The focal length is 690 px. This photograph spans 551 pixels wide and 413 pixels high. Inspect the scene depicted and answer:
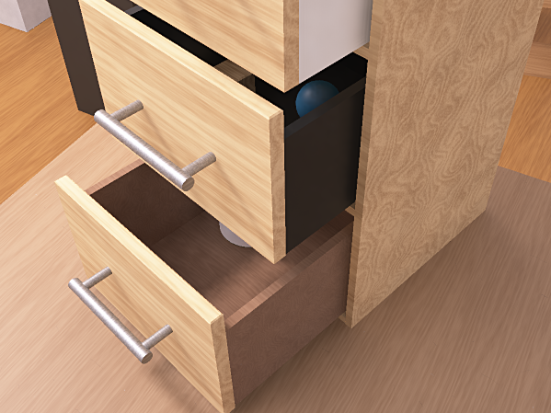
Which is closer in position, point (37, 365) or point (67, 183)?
point (67, 183)

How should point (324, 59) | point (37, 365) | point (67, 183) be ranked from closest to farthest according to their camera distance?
point (324, 59)
point (67, 183)
point (37, 365)

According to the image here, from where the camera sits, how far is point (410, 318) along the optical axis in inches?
25.81

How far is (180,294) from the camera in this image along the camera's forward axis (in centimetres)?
50.1

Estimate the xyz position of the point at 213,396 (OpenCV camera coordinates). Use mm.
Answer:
(-51, 157, 571)

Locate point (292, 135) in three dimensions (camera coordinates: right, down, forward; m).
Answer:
(0.010, -0.045, 0.439)

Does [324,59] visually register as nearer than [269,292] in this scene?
Yes

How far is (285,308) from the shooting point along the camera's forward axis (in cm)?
56.0

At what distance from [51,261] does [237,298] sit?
0.669 feet

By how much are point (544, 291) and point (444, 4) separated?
1.112 feet

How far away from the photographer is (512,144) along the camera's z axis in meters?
1.783

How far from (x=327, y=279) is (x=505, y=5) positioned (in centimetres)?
25.8

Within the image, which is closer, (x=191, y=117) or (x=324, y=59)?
(x=324, y=59)

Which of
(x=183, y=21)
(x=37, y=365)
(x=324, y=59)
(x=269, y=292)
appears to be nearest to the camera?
(x=324, y=59)

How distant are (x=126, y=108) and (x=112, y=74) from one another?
38mm

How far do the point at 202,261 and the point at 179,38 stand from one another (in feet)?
0.736

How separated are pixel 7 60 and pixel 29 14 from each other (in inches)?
7.42

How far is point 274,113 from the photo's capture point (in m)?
0.412

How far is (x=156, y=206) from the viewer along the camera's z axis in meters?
0.686

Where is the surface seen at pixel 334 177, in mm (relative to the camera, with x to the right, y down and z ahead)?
(43, -21, 505)

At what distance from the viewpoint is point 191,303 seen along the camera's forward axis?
1.628 feet

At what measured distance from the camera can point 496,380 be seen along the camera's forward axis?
608 mm

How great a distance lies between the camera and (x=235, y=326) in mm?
515
